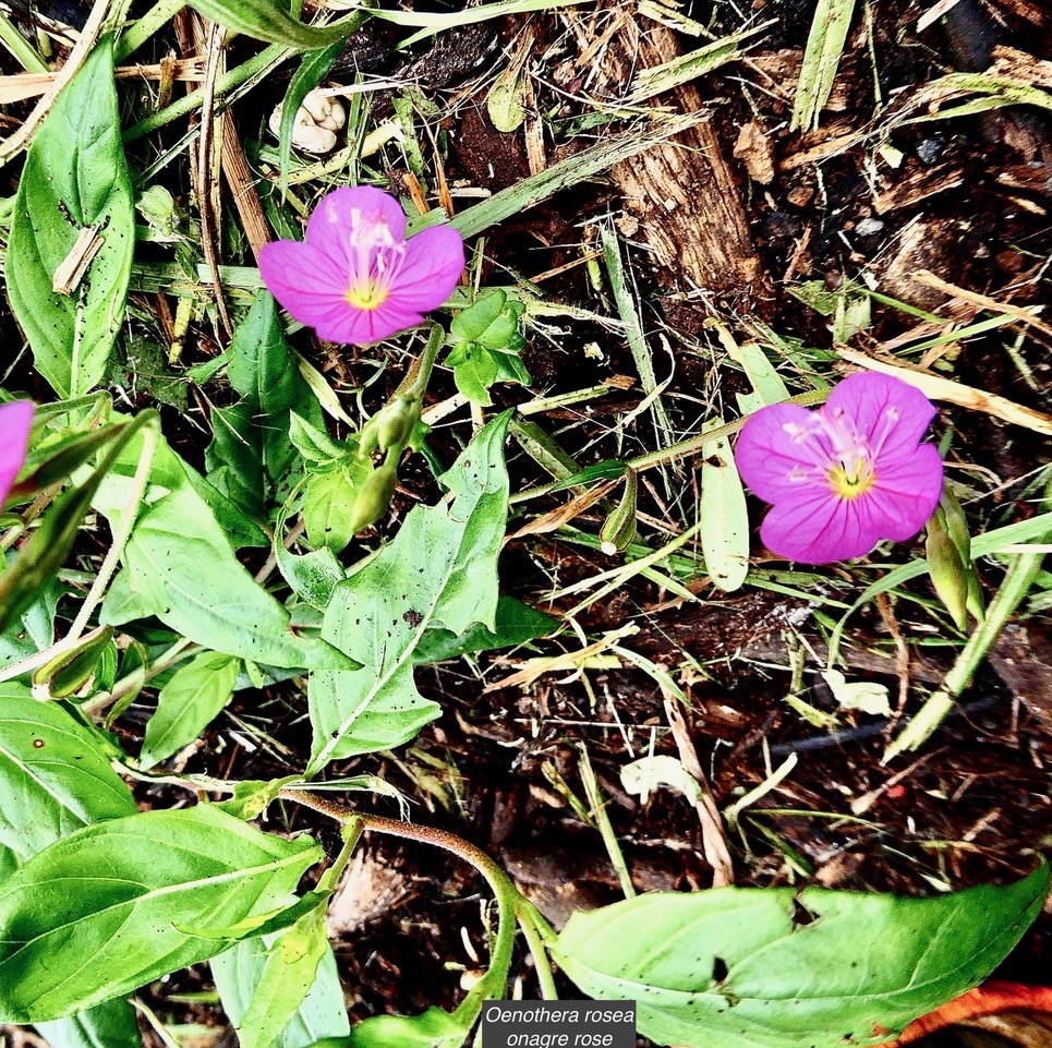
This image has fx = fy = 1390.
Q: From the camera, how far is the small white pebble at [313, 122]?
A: 17.1cm
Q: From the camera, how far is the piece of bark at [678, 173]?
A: 16.9cm
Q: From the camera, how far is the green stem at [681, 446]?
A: 17.1cm
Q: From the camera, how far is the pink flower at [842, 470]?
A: 16.9cm
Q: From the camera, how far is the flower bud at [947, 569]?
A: 16.1cm
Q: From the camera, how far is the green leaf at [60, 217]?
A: 16.6cm
